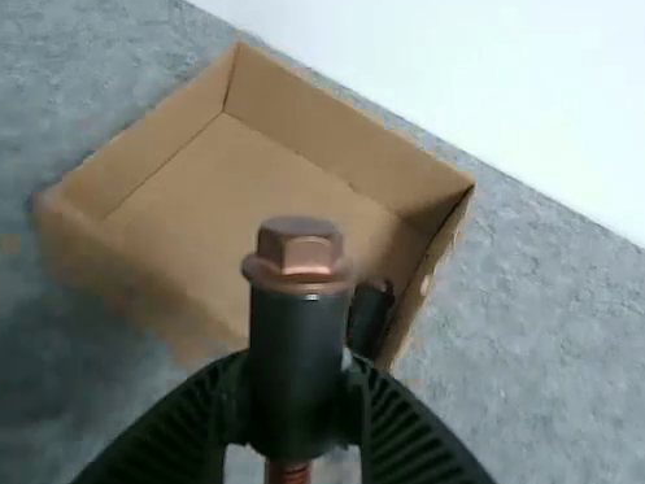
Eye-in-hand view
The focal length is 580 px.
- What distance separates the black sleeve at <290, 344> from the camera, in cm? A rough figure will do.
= 11
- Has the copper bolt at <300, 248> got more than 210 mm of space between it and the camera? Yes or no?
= no
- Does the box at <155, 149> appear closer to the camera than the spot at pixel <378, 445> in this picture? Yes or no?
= no
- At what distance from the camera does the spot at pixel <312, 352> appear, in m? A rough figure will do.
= 0.11
